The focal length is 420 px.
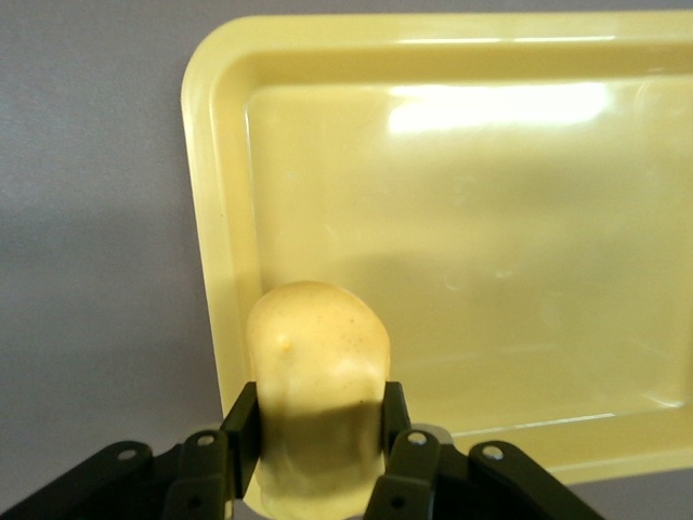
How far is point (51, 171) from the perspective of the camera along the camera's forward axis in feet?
0.717

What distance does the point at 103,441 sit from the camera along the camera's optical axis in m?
0.258

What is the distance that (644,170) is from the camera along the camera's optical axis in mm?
253

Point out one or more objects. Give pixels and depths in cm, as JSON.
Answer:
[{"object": "pale-yellow potato", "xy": [316, 373], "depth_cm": 14.1}]

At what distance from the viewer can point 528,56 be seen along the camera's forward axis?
21.9 centimetres

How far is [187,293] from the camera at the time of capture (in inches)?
9.52

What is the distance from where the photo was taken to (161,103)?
0.218 metres

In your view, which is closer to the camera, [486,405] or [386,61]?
[386,61]

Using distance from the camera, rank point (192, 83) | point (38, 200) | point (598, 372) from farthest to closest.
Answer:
point (598, 372), point (38, 200), point (192, 83)

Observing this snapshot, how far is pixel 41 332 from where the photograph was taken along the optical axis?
0.779ft

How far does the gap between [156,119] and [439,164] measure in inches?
6.12

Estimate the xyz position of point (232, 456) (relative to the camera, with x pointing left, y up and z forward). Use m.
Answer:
(0.034, -0.055, 0.120)

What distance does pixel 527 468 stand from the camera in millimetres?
102

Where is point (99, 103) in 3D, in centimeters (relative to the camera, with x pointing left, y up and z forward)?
(12.9, 8.3, 21.4)

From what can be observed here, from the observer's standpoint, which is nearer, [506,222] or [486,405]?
[506,222]

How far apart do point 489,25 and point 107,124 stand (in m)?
0.201

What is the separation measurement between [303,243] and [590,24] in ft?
0.617

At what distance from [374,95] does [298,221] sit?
0.265ft
